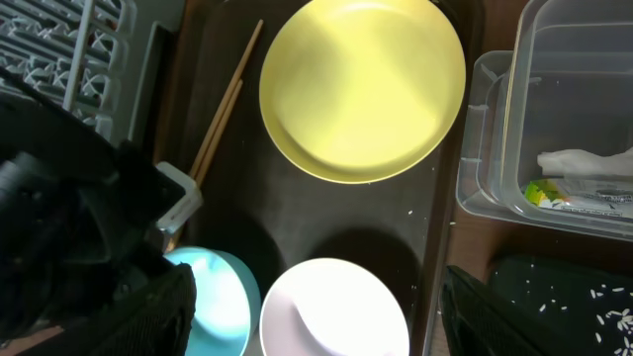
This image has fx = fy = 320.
The crumpled white napkin @ (x=584, y=163) or point (x=524, y=70), farther from camera?
=> crumpled white napkin @ (x=584, y=163)
The green-yellow wrapper @ (x=539, y=193) or point (x=151, y=329), farther from camera?
=> green-yellow wrapper @ (x=539, y=193)
Point (x=189, y=71) or point (x=439, y=116), farther from camera?
=> point (x=189, y=71)
Point (x=494, y=85) or point (x=280, y=116), farther from camera?
=> point (x=280, y=116)
